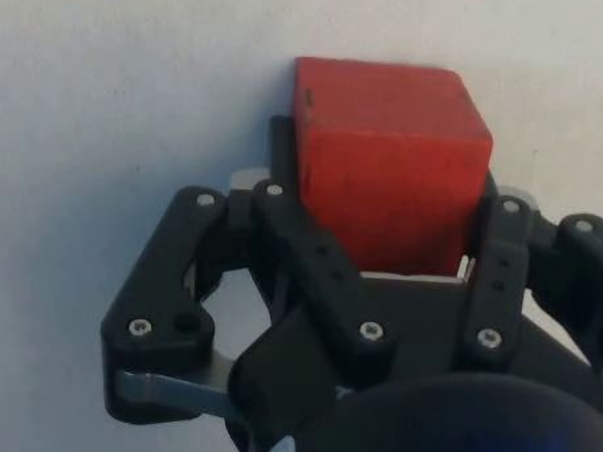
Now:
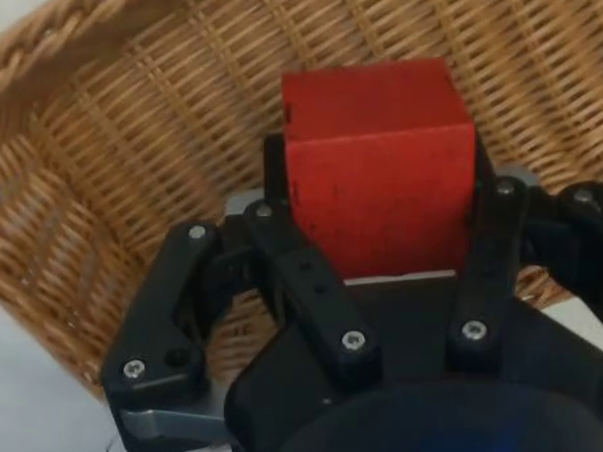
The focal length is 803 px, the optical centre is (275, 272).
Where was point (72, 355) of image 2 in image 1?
out of view
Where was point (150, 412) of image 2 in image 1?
moved
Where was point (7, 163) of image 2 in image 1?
out of view
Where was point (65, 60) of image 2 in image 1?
out of view
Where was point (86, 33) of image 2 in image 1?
out of view
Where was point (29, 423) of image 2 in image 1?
out of view
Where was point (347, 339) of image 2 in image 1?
moved
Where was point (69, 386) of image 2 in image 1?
out of view
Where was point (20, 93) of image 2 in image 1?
out of view
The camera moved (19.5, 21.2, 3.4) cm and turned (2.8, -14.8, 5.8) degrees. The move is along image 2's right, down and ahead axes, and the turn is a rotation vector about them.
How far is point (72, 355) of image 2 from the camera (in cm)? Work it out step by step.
In image 1: out of view, so can't triangulate
Estimated depth ≈ 32.4 cm
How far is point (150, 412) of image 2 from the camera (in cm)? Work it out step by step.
In image 1: it moved, so can't triangulate
Estimated depth ≈ 14.9 cm
